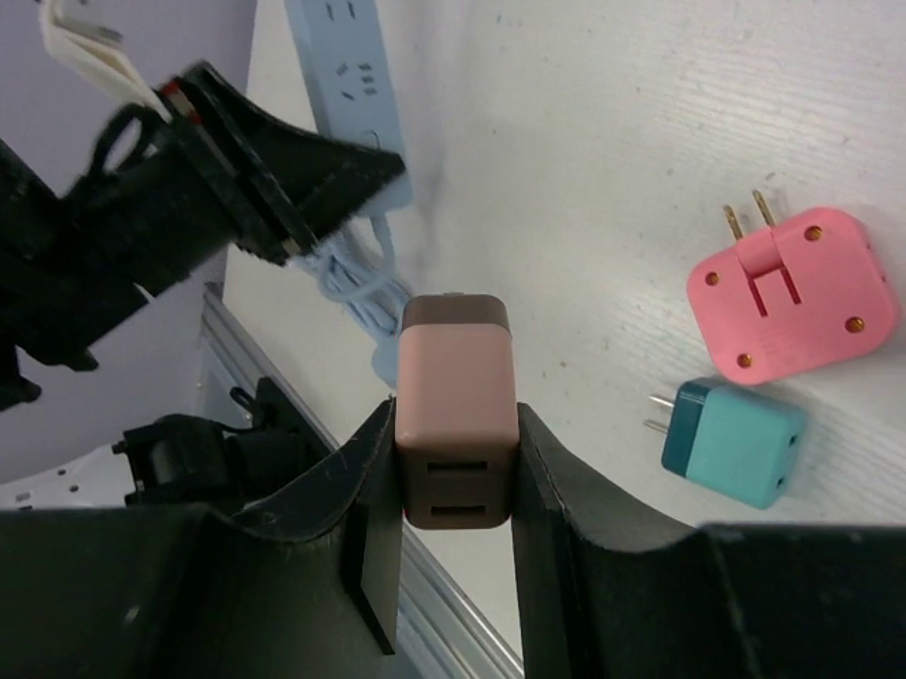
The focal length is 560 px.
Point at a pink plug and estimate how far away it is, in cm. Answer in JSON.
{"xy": [794, 300], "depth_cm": 20.6}
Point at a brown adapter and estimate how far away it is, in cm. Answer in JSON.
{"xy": [457, 420], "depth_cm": 11.5}
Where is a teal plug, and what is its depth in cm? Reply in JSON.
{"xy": [734, 437], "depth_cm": 21.5}
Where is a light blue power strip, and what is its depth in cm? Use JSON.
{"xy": [337, 34], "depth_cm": 29.5}
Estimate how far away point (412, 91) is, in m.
0.383
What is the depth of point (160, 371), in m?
0.717
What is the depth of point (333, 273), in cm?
40.9
